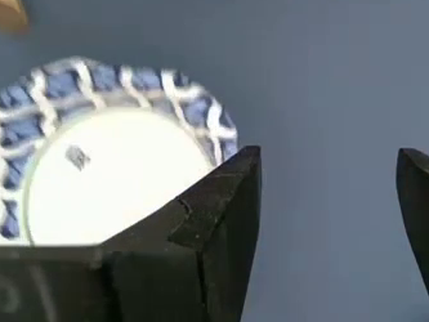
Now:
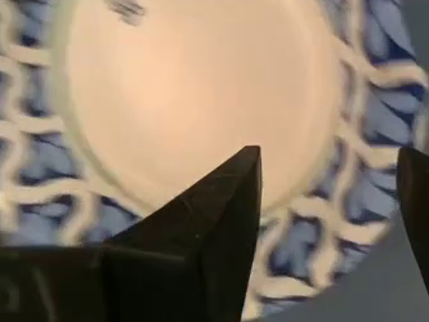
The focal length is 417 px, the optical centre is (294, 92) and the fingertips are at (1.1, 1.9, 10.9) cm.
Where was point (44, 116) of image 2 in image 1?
[11, 237]
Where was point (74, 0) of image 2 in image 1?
[40, 157]
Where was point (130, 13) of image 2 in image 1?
[80, 161]
